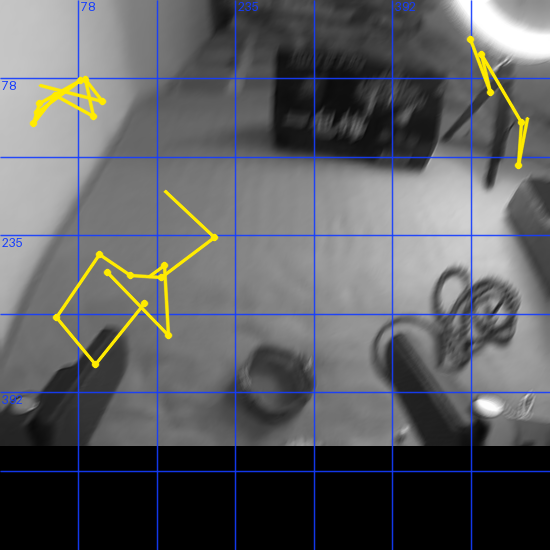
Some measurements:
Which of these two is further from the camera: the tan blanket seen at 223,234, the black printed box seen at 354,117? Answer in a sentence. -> The black printed box, it's more distant.
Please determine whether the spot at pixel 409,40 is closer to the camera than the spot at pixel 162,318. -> nope
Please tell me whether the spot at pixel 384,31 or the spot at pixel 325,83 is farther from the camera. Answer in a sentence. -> It's the spot at pixel 384,31.
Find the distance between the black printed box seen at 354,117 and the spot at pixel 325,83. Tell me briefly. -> Close to 6.0cm.
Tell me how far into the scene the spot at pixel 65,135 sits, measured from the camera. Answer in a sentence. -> That's 36.7cm.
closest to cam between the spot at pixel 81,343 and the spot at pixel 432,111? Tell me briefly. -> The spot at pixel 81,343, I think.
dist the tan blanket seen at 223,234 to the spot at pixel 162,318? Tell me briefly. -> approx 11.5cm
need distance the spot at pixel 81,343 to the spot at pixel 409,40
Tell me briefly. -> About 134.9cm, straight-line.
